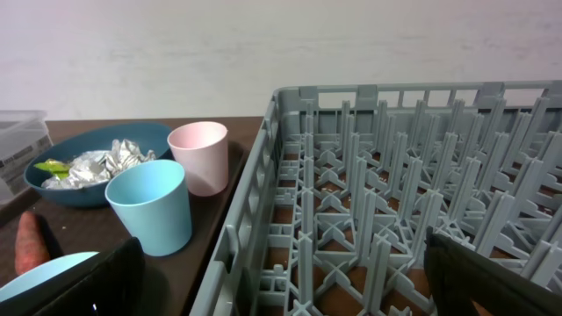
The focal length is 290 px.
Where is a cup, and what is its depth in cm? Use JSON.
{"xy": [139, 206], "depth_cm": 25.3}
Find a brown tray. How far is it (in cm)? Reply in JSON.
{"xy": [79, 229], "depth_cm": 34.8}
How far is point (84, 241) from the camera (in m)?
0.329
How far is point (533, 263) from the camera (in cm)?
19.1
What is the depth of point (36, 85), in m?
0.644
